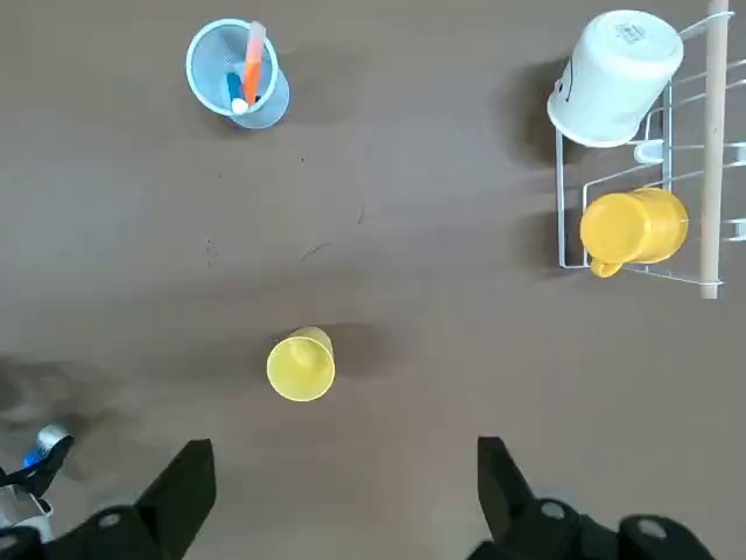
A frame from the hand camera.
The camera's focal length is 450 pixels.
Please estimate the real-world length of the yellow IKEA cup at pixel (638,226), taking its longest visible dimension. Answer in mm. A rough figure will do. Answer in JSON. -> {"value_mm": 99}
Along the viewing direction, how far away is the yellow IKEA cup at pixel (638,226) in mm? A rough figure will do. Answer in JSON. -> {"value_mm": 399}
